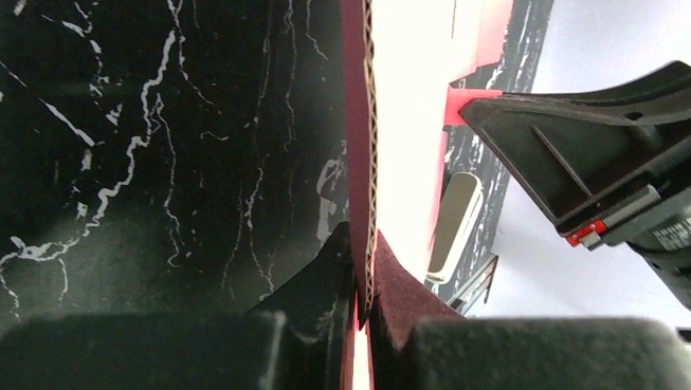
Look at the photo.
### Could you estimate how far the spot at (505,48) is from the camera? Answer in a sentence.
The distance from the camera to the spot at (505,48) is 484 millimeters.

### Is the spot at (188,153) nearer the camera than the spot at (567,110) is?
yep

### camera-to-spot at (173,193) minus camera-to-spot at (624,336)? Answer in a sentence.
Along the optical axis, the spot at (173,193) lies beyond the spot at (624,336) by 132 millimeters.

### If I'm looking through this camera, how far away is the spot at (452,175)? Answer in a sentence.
The camera is separated from the spot at (452,175) by 444 millimeters.

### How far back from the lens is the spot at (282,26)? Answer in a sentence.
The spot at (282,26) appears at a camera distance of 185 millimeters.

